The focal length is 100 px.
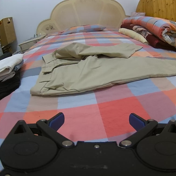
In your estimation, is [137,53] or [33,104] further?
[137,53]

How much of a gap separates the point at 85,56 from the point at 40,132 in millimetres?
384

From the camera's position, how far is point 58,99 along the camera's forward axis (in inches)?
10.07

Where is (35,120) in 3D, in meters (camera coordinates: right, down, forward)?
(-0.124, 0.075, 0.204)

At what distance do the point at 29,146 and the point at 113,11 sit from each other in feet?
6.434

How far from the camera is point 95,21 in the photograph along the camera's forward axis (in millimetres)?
1464

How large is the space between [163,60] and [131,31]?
655mm

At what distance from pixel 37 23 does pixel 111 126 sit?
1913 mm

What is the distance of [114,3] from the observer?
4.069ft

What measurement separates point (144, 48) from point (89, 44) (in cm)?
40.4

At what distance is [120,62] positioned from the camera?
394mm

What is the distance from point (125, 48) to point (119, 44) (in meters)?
0.098

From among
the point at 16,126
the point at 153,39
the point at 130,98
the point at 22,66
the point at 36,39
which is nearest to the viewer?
the point at 16,126

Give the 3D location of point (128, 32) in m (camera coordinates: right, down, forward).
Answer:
(0.443, -0.630, 0.947)

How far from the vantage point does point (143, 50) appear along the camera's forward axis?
571 millimetres

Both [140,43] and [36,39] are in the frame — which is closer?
[140,43]

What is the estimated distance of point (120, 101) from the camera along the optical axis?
229mm

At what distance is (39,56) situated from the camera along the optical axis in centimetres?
57.8

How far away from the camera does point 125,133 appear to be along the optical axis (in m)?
0.161

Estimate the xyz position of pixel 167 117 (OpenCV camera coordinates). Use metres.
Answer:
(0.180, 0.069, 0.166)

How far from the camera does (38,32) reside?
1439mm

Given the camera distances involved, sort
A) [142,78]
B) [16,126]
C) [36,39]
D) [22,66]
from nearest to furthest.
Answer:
[16,126] → [142,78] → [22,66] → [36,39]

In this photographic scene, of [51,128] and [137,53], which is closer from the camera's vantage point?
[51,128]
